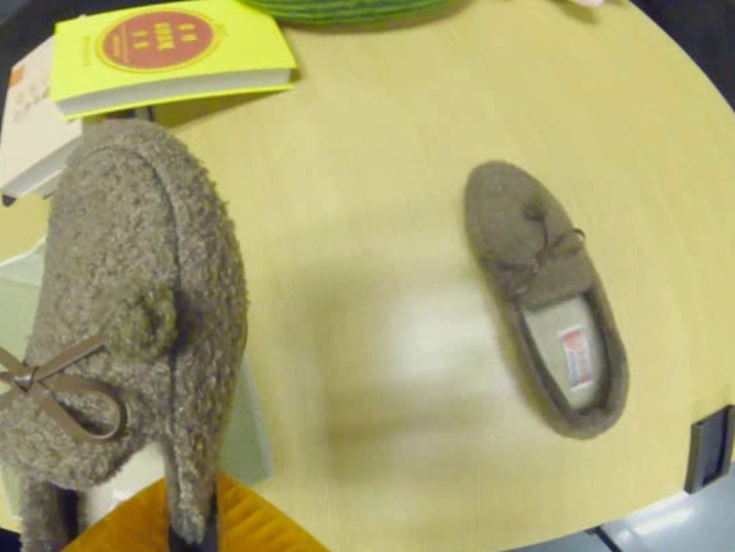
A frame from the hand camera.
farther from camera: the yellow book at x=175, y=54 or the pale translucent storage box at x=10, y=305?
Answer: It would be the yellow book.
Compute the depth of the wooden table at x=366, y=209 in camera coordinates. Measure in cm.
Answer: The wooden table at x=366, y=209 sits about 43.0 cm away.
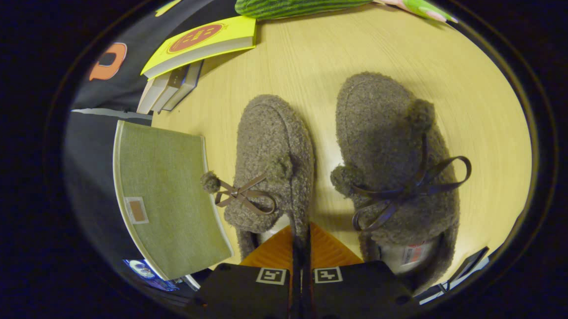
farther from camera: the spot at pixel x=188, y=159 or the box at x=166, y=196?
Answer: It would be the spot at pixel x=188, y=159.
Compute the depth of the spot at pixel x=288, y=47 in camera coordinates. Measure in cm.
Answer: The spot at pixel x=288, y=47 sits about 20.9 cm away.
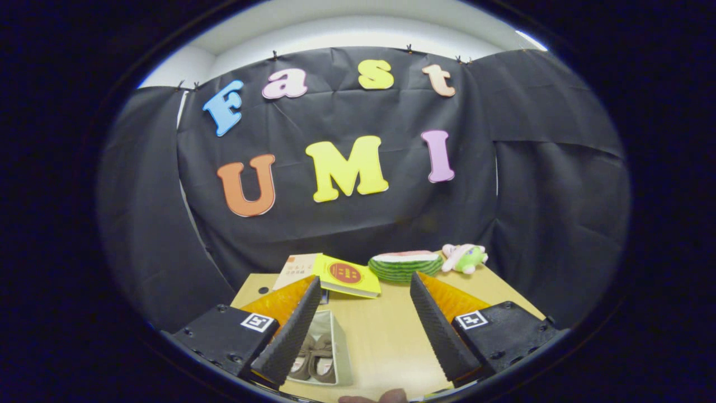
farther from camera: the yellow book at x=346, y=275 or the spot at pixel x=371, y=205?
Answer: It would be the spot at pixel x=371, y=205.
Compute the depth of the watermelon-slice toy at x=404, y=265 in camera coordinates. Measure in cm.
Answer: The watermelon-slice toy at x=404, y=265 sits about 62.9 cm away.
